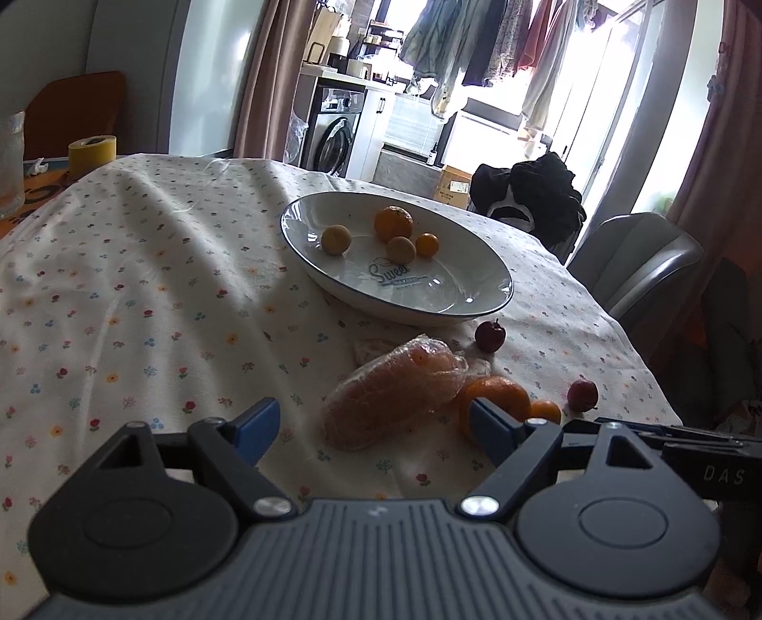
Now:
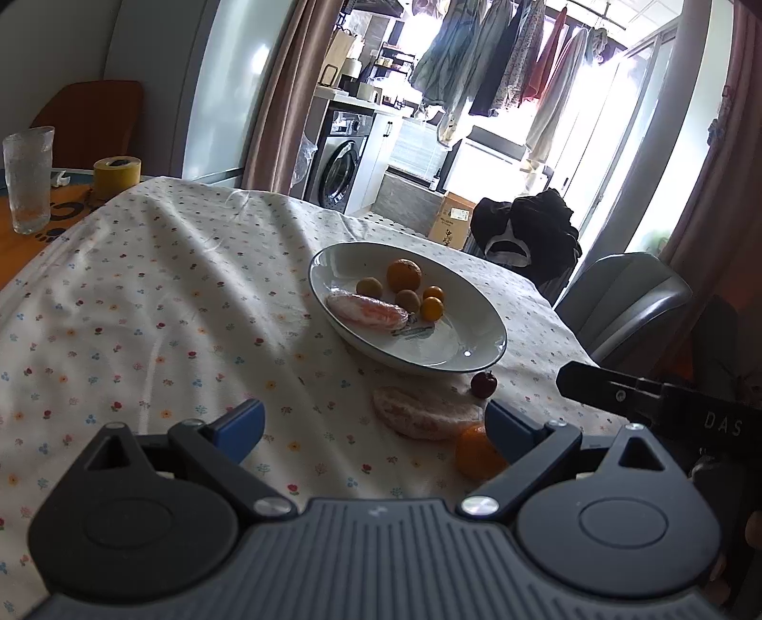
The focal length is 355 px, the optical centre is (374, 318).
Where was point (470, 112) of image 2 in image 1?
[464, 83]
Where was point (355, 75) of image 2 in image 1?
[344, 53]
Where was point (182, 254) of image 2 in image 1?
[151, 217]
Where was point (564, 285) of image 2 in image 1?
[570, 250]
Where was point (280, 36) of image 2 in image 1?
[261, 15]
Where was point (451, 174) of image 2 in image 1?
[448, 148]
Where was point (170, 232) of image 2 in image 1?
[141, 199]
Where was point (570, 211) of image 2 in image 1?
[572, 174]
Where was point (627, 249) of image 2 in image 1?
[633, 210]
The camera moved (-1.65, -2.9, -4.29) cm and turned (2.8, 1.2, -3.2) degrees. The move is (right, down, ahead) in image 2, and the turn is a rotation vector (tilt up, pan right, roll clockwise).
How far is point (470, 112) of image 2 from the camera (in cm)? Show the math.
Match in image 1: (464, 83)
Lens distortion: too large to triangulate
Depth by eye ~ 180.0 cm
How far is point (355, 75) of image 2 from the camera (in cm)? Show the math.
Match in image 1: (344, 53)
Lens distortion: too large to triangulate
Depth by eye ~ 184.6 cm
